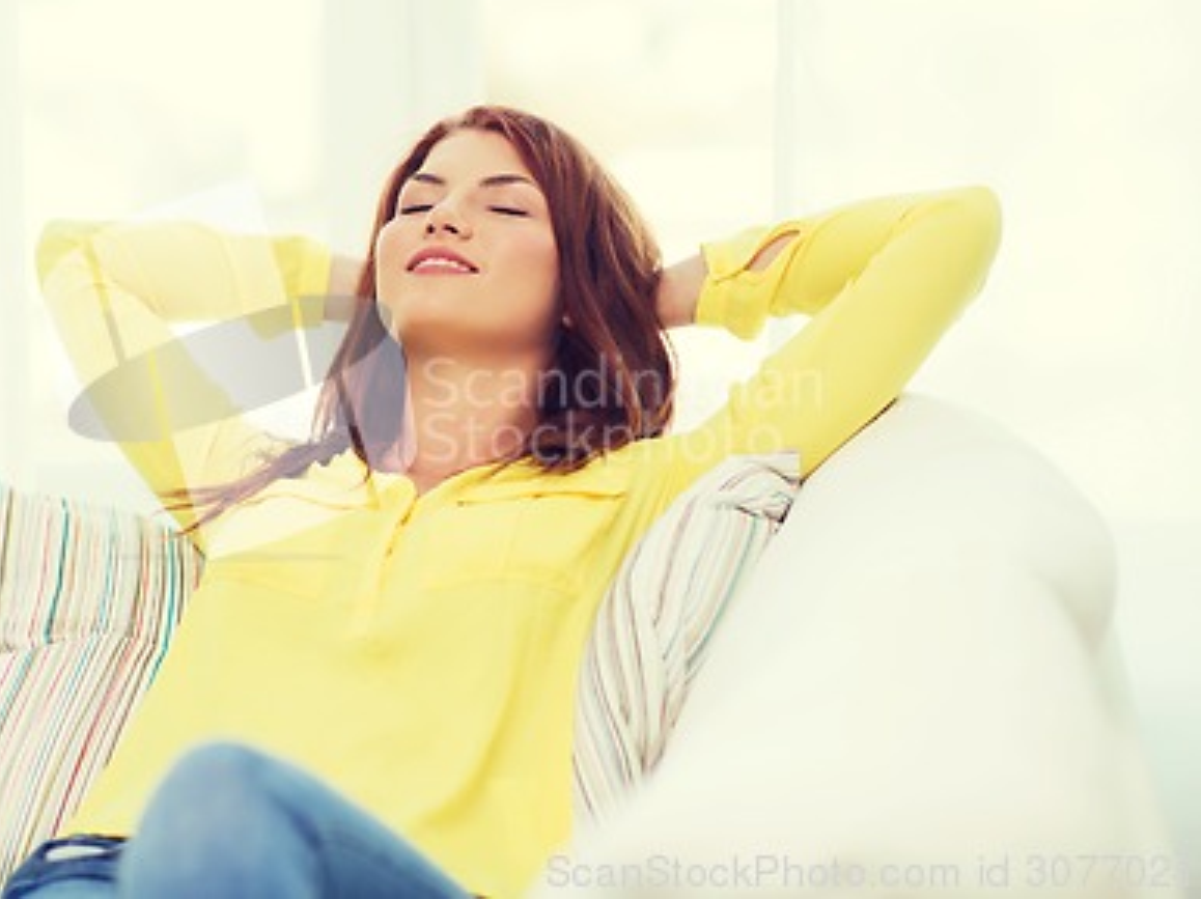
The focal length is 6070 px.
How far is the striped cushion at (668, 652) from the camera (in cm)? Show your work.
Opposite edges: (767, 456), (578, 818)
Physical span ~ 30.9 cm
Span in pixels = sqrt((767 - 578)**2 + (818 - 456)**2) = 408 px
Depth = focal length * physical span / span in pixels = 6070 * 30.9 / 408 = 459.7 cm
